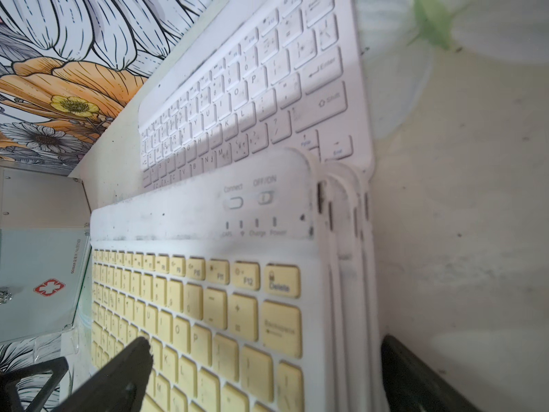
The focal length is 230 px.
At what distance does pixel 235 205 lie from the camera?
0.103m

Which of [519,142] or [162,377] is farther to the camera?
[162,377]

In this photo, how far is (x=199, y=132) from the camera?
0.197 m

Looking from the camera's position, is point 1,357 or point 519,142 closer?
point 519,142

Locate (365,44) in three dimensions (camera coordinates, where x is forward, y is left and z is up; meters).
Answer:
(0.119, -0.045, 0.074)

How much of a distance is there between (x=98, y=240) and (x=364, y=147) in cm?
26.8

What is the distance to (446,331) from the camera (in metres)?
0.091

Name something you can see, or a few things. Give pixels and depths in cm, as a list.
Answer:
- silver case [28,278]: 34.3 cm

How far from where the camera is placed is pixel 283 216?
0.086 m

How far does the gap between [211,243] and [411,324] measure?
9.5cm

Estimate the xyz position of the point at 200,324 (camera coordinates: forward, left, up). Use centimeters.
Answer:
(11.5, 3.8, -5.8)

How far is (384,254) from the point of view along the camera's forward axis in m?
0.107

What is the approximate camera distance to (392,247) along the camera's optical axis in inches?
4.15

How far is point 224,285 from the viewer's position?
10.5cm

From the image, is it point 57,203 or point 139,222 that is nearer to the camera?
point 139,222

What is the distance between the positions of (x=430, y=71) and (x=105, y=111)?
0.425 meters

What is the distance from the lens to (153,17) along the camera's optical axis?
0.229 m
